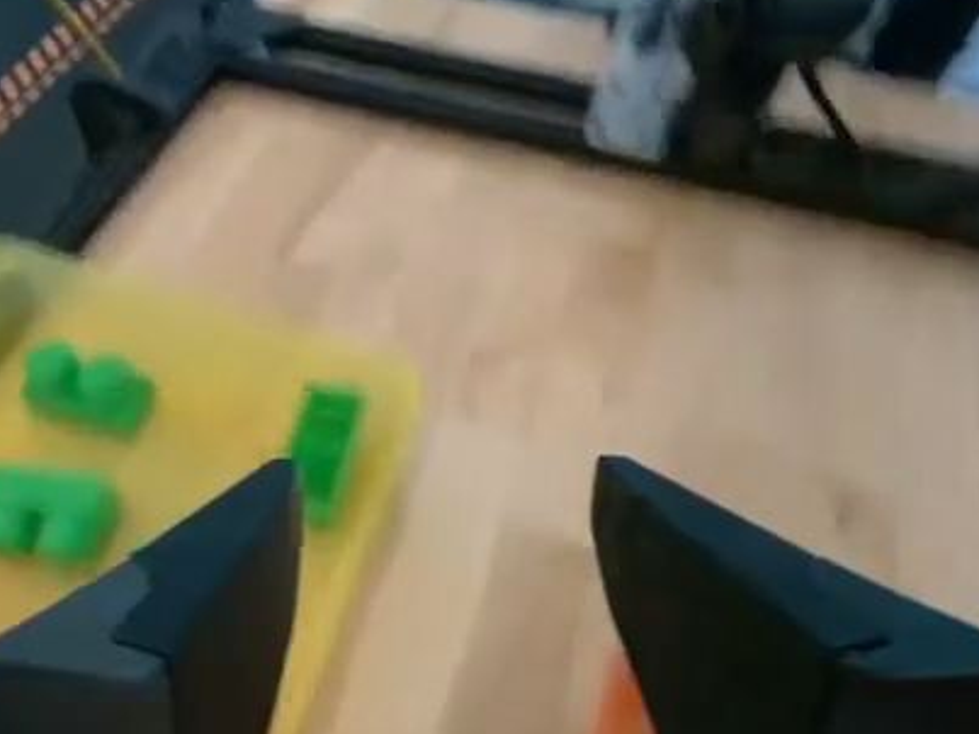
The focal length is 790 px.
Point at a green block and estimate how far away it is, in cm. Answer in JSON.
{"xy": [91, 394], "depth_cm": 38.5}
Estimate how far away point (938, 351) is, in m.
0.450
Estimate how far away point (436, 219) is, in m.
0.507
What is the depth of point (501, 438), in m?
0.415
